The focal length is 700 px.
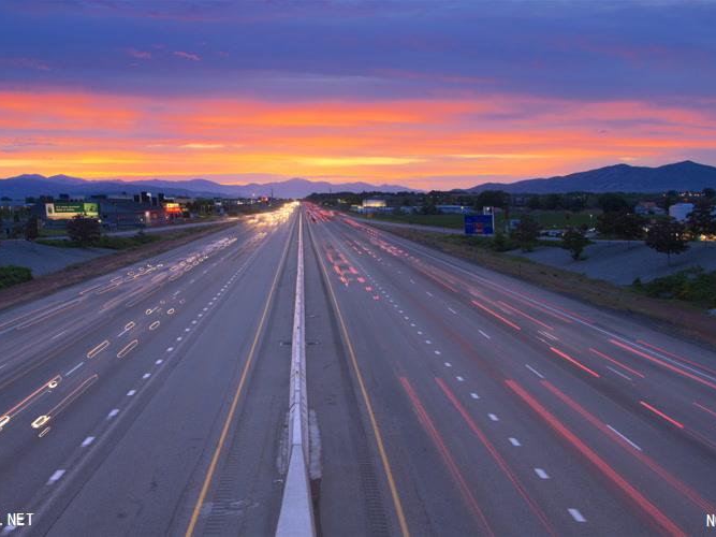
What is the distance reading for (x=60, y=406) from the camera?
18.8m

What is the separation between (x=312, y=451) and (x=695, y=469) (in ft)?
26.6

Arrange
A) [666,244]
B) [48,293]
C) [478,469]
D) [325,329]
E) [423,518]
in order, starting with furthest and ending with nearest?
[666,244], [48,293], [325,329], [478,469], [423,518]

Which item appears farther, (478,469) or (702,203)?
(702,203)

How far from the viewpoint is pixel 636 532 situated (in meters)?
12.2

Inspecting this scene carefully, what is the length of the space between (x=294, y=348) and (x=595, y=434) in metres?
10.9

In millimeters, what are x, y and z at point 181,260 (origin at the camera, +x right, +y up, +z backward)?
(-17582, 800, -68466)

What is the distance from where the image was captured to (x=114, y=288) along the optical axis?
47291mm

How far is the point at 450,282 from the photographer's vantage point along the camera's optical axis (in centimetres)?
5034

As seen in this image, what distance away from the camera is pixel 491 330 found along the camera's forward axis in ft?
103

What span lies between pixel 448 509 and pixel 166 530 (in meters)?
5.01

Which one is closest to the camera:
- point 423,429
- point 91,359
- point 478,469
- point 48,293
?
point 478,469

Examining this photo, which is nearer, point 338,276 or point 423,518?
point 423,518

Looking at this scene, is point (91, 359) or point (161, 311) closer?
point (91, 359)

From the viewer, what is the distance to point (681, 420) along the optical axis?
61.8 feet

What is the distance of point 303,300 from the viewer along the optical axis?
39470mm

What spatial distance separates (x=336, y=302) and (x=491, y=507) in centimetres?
2709

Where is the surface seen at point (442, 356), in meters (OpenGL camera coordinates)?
(3.07, -3.20, -25.84)

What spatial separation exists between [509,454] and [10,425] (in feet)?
40.2

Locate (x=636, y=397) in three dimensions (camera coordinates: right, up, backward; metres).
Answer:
(8.00, -3.74, -20.91)

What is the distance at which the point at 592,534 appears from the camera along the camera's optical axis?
39.5 ft

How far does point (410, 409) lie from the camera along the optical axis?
1896 centimetres

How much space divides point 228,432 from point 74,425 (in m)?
4.00
